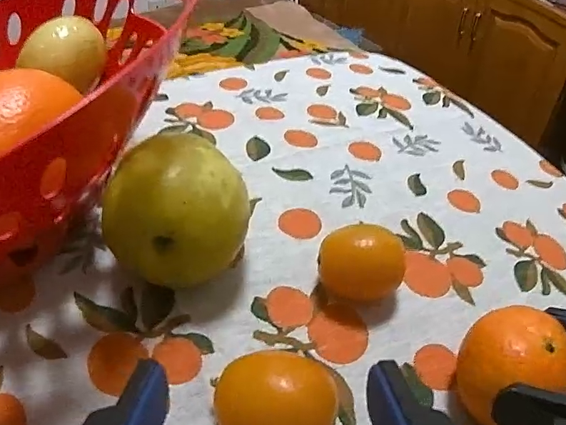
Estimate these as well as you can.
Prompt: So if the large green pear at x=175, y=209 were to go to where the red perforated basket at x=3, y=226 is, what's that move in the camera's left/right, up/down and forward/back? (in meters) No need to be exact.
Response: Left: 0.05 m / down: 0.01 m / back: 0.03 m.

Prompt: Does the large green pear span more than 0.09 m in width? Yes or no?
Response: No.

